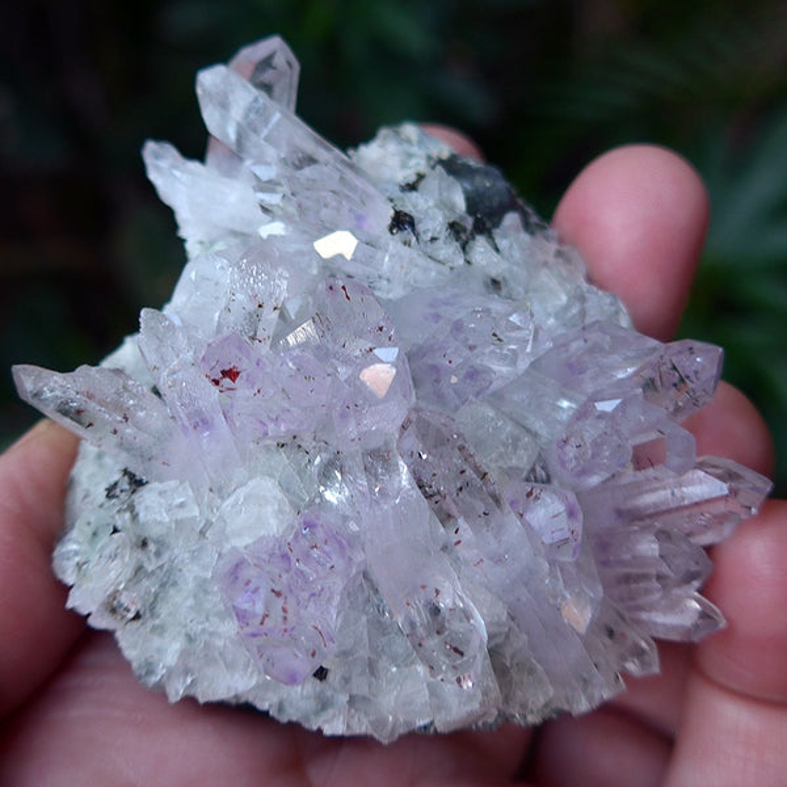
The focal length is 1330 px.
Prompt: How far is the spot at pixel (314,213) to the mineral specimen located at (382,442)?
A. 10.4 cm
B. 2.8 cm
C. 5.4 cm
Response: B

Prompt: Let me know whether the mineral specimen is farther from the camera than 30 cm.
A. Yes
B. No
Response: B

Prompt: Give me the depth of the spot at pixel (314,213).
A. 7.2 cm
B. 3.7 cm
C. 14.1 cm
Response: C

